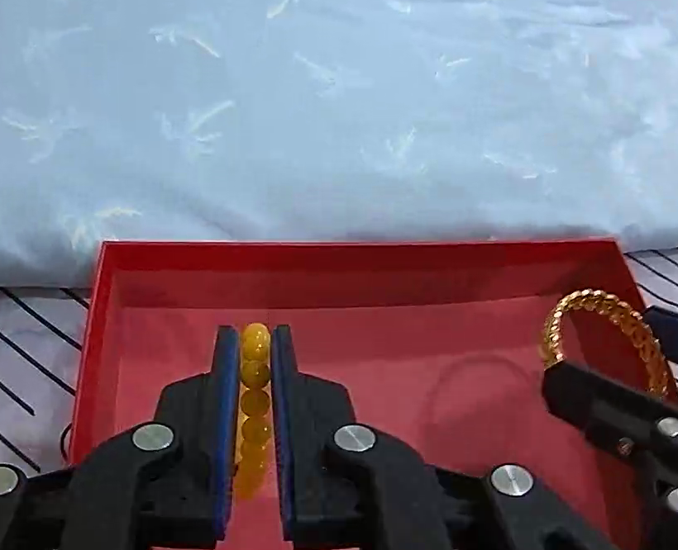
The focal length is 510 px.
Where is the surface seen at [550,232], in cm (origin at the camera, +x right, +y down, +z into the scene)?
(11.2, -1.9, 25.1)

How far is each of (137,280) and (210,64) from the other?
143mm

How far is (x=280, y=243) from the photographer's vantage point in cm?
19.3

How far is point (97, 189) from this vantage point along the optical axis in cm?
20.3

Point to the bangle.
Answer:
(609, 324)

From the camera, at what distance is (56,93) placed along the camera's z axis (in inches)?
9.08

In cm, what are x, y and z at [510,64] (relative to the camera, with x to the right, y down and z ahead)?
(12.8, -14.4, 32.7)

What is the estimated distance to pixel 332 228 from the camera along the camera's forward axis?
22.2 centimetres

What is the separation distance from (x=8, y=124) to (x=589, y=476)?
337 mm

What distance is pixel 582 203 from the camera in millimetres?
262

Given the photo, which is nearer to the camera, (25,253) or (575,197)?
(25,253)

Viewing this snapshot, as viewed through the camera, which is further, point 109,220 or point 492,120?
point 492,120

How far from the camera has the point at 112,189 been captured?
8.07 inches

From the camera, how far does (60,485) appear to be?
0.212 ft

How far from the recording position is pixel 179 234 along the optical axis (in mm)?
201

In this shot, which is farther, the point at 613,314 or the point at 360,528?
the point at 613,314

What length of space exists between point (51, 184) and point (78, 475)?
17.9cm

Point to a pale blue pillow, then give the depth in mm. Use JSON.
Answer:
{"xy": [295, 43], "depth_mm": 292}

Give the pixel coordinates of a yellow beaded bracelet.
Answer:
(254, 398)

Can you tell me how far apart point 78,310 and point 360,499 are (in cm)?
18.7
